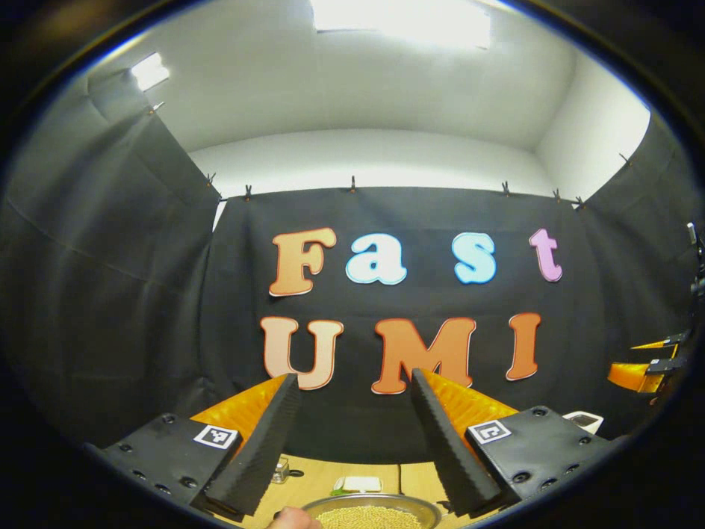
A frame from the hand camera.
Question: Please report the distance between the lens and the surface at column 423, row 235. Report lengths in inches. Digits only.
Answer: 36.2

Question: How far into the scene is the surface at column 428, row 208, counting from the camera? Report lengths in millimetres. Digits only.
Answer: 990

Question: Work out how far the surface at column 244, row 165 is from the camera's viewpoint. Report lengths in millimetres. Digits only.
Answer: 1949

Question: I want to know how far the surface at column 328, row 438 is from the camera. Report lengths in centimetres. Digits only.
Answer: 64.9

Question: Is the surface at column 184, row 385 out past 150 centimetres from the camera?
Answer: Nope.

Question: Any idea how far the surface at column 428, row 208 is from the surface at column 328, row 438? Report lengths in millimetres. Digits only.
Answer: 1136

